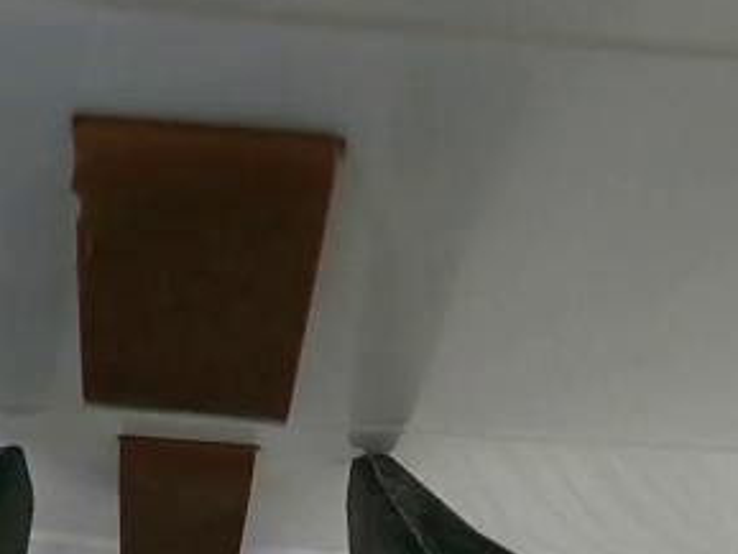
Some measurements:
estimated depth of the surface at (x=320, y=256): 9.3 cm
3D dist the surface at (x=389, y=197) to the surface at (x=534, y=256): 1.8 cm
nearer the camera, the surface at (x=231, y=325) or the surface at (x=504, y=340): the surface at (x=231, y=325)
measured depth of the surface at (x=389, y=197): 9.4 cm
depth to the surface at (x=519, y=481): 16.0 cm
